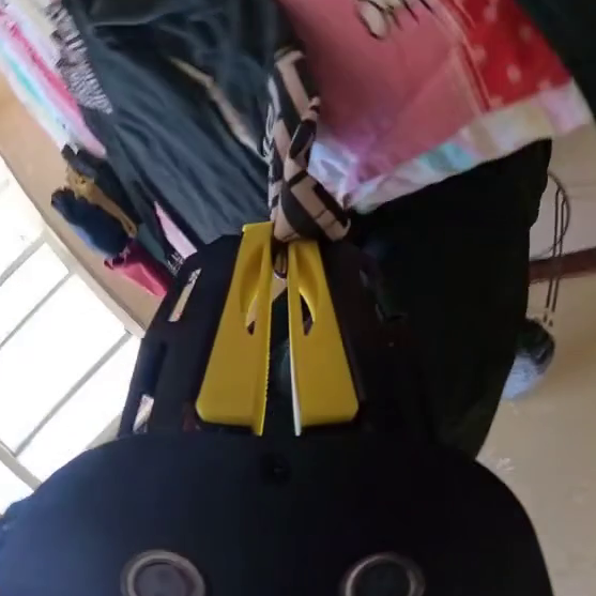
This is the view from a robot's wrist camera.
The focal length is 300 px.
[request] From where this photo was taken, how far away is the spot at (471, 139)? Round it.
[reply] The spot at (471, 139) sits about 13 cm away.
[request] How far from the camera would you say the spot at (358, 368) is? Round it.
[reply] Its depth is about 7 cm.
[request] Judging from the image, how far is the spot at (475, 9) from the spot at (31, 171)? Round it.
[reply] My estimate is 181 cm.
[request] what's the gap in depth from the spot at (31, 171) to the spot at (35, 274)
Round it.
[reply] The gap is 20 cm.
